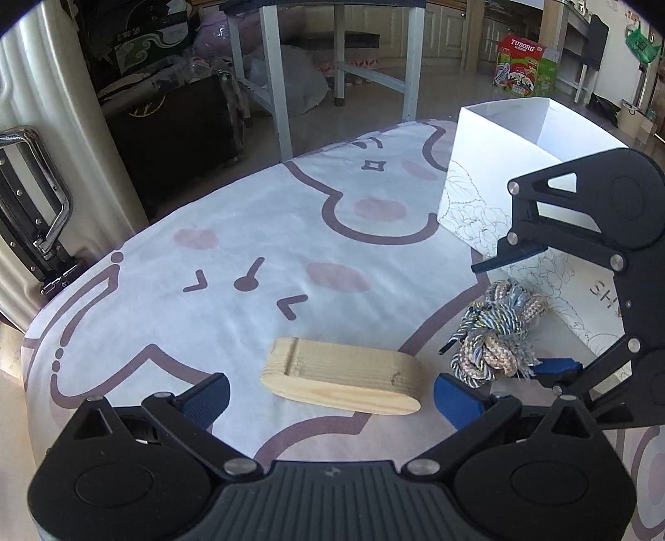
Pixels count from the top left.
In this image, the depth of the surface at (341, 185) is roughly 31.9 cm.
The range from the camera to the surface at (144, 320) is 22.7 cm.
The distance from the camera to the surface at (251, 192) is 30.3 cm.
From where the picture was taken, the surface at (577, 303) is about 18.8 cm away.
Of the pair the surface at (386, 160) and the surface at (577, 354), the one farther out is the surface at (386, 160).
A string stretched from the surface at (386, 160) to the surface at (251, 192) would measure 17.4 cm.
Measured from the camera, the surface at (474, 377) is 17.6 cm away.
